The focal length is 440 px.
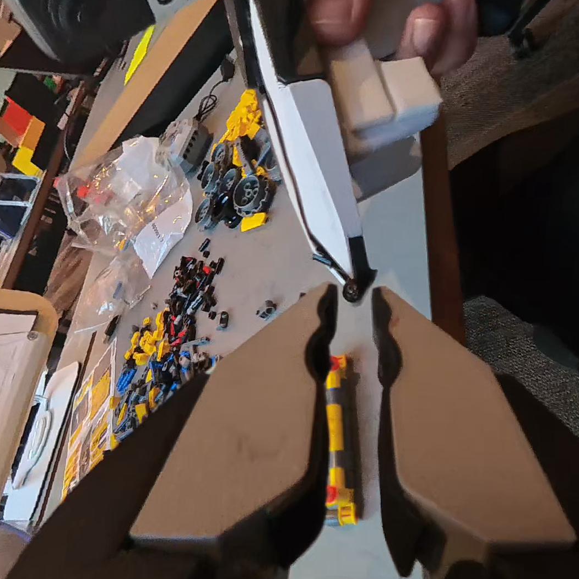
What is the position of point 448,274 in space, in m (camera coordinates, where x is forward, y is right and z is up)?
(0.235, 0.089, 0.007)

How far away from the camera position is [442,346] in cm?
9.8

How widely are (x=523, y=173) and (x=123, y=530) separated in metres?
0.350

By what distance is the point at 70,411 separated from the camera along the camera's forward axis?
657mm

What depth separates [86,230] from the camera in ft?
2.092

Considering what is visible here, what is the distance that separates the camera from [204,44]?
28.02 inches

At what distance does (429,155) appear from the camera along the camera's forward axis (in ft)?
0.891

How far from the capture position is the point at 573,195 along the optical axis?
0.860 feet

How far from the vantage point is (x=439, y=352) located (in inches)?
3.79

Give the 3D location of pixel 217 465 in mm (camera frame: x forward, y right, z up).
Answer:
(75, -11, -30)

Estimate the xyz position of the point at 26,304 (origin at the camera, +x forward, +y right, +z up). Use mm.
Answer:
(676, -350, -28)

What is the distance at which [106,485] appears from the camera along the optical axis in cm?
7.4

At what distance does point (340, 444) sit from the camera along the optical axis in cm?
20.9
